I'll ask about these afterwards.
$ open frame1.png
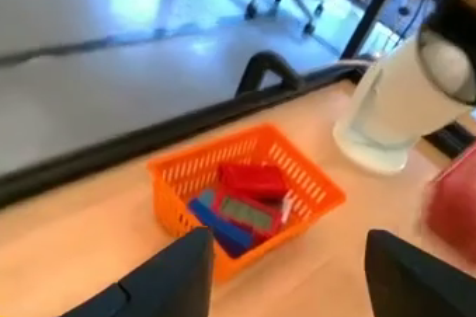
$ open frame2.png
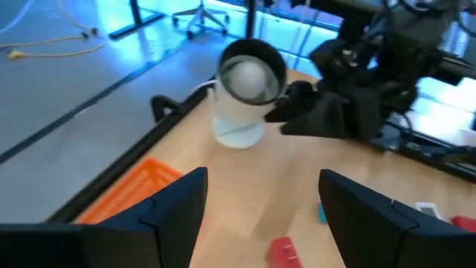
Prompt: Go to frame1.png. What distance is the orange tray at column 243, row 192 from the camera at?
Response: 420 mm

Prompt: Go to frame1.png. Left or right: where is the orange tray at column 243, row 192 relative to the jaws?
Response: left

